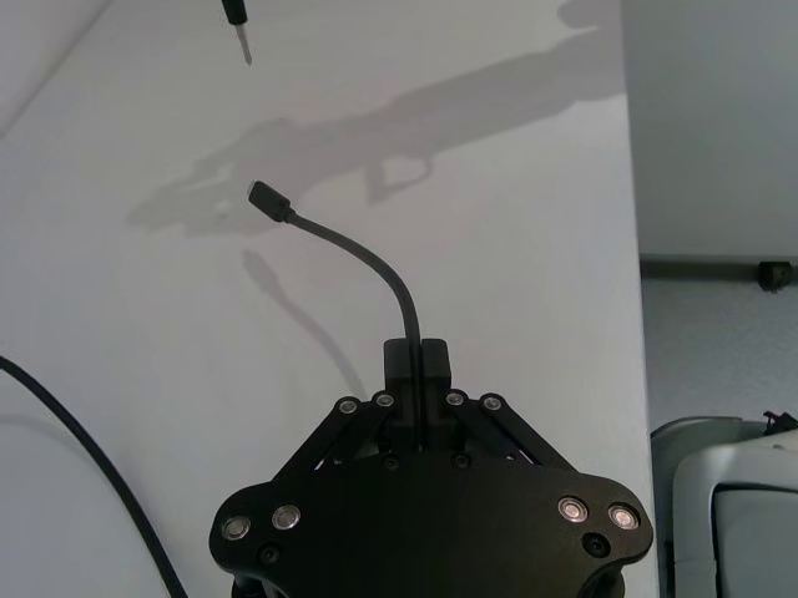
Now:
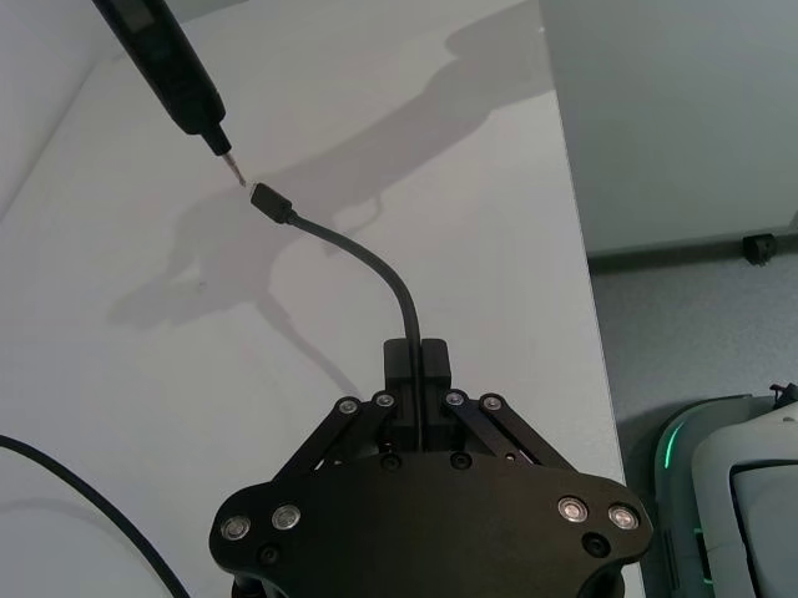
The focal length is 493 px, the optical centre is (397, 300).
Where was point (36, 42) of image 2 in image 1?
out of view
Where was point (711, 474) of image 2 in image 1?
[692, 490]
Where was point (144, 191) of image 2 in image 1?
[175, 116]
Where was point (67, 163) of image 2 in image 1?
[96, 78]
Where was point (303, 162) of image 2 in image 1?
[347, 109]
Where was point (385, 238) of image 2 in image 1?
[427, 199]
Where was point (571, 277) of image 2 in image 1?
[619, 265]
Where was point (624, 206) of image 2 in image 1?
[647, 212]
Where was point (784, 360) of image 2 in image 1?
[779, 390]
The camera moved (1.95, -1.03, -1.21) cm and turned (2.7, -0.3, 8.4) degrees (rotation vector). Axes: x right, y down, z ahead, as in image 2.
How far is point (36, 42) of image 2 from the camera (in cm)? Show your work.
In image 1: out of view, so can't triangulate
Depth by eye ~ 60.8 cm
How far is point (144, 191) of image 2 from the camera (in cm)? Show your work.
In image 1: (175, 116)
Lens distortion: small
With the camera's turn undone = (175, 116) rotated by (-2.7, 0.3, -8.4) degrees = (159, 176)
Shift in x = 159 - 144 = 15 px
Pixels from centre = 159 - 397 = -238 px
Depth = (focal length * move right - pixels from centre * move ahead) / shift = (493 * 1.95 - (-238) * (-1.21)) / 15 = (961.35 - 287.98) / 15 = 673.37 / 15 = 44.9 cm
